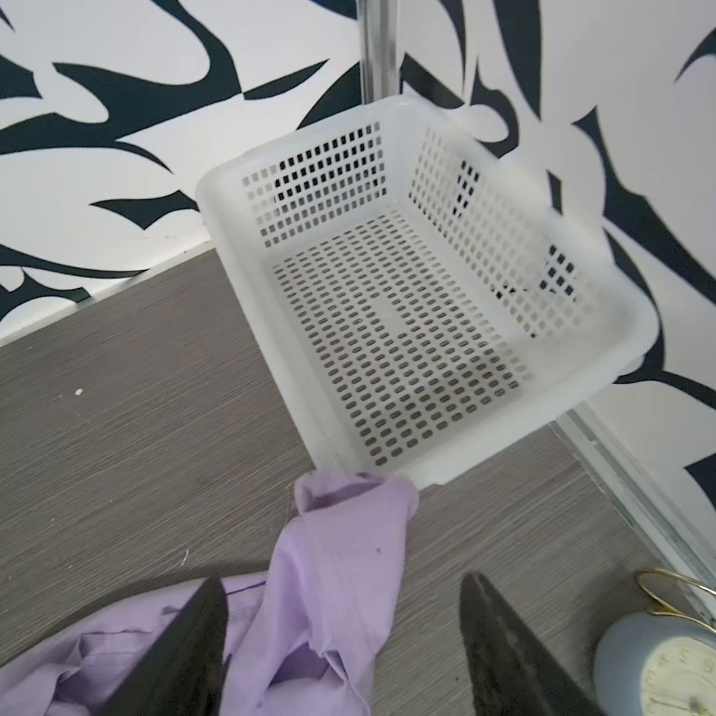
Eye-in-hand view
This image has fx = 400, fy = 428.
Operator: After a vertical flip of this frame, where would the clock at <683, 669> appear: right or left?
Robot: right
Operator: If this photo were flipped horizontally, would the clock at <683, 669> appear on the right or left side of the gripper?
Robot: left
